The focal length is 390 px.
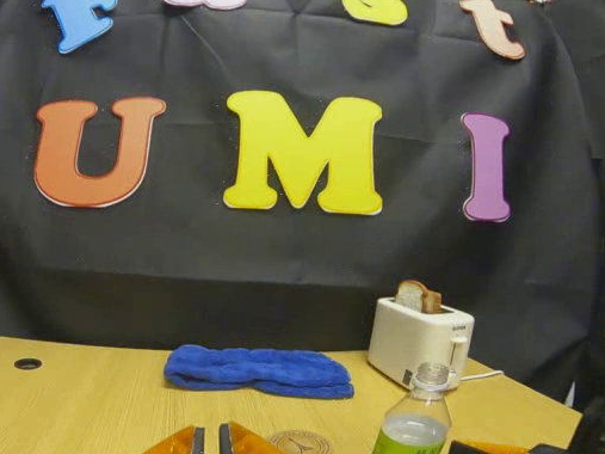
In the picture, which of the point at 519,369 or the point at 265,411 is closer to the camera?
the point at 265,411

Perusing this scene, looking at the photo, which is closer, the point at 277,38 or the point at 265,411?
the point at 265,411

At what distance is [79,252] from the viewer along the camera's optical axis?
0.680 m

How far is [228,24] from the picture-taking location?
812 mm

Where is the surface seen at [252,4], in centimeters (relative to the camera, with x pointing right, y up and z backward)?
(-8.2, 65.5, -82.7)

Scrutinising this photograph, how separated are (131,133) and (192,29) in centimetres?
35.1

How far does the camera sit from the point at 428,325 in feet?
1.906

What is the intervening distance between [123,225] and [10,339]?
1.289 feet

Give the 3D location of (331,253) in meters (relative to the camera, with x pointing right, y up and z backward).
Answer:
(0.059, -0.060, -0.766)

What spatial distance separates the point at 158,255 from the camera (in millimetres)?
708

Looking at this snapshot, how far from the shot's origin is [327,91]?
81.2cm

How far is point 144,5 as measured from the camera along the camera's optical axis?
2.631 ft

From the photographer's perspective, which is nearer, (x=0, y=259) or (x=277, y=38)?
(x=0, y=259)

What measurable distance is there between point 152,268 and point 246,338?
250 mm

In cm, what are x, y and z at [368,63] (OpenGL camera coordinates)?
(17.8, 43.9, -83.5)

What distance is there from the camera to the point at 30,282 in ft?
2.137

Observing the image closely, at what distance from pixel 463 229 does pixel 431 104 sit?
0.332m

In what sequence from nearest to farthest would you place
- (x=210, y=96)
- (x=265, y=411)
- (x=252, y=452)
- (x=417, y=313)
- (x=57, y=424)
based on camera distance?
(x=252, y=452) → (x=57, y=424) → (x=265, y=411) → (x=417, y=313) → (x=210, y=96)

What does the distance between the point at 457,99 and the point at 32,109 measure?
1.017 meters

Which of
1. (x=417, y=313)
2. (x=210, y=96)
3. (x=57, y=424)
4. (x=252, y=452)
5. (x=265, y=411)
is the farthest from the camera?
(x=210, y=96)

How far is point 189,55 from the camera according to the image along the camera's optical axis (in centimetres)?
79.7

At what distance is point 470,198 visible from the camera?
2.662 feet

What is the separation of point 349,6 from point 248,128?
1.636 ft
